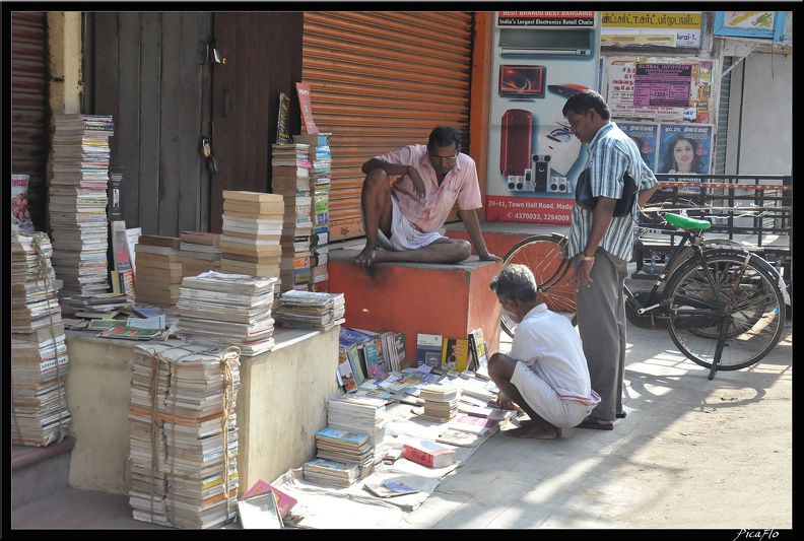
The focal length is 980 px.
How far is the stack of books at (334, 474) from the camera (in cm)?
452.3
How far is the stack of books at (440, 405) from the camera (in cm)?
545.3
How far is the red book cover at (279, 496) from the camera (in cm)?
407.0
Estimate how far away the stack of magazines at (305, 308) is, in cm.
493.8
